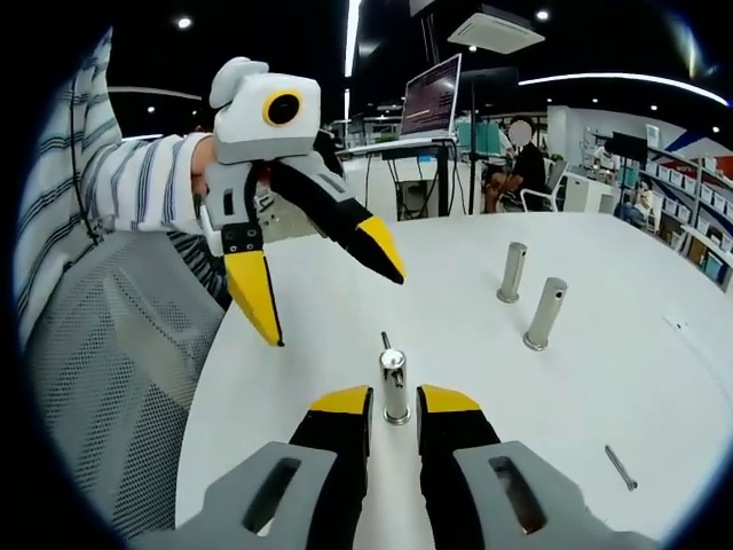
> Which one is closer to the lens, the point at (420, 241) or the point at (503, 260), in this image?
The point at (503, 260).
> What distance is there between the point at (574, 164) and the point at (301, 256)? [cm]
579.3cm.
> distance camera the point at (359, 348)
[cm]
20.4cm.
